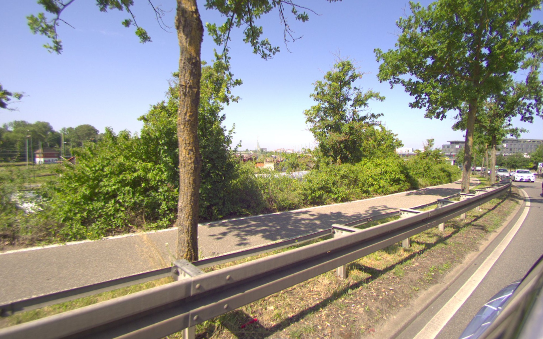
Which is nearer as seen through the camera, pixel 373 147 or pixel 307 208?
pixel 307 208

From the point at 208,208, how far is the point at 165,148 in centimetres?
158

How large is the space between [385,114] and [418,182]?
13.4 ft

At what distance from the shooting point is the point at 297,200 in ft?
27.4

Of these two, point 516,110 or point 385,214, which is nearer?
point 385,214

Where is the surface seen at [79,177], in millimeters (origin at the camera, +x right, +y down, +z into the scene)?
(-3429, 191, 5110)

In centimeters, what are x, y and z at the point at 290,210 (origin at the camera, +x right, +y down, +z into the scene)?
(61, 116, 777)

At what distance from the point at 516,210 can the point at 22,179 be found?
13.6m

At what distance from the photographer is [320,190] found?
9.74 meters

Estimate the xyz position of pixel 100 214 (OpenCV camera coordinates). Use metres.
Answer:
(-2.96, 0.83, 4.98)

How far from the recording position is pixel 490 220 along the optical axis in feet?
23.0

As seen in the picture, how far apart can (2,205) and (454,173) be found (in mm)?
31463

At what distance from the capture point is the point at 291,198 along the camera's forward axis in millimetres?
8095

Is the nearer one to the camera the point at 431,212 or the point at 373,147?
the point at 431,212

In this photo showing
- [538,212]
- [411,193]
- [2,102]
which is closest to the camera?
[2,102]

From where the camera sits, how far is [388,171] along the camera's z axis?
530 inches

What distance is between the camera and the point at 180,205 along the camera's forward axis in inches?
224

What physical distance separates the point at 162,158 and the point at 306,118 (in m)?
11.6

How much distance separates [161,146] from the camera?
5895 mm

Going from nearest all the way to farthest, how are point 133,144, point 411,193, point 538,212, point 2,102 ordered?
point 133,144, point 2,102, point 538,212, point 411,193

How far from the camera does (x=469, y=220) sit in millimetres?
6923

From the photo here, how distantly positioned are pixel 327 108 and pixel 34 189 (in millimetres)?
12214

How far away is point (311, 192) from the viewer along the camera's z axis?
8853 millimetres
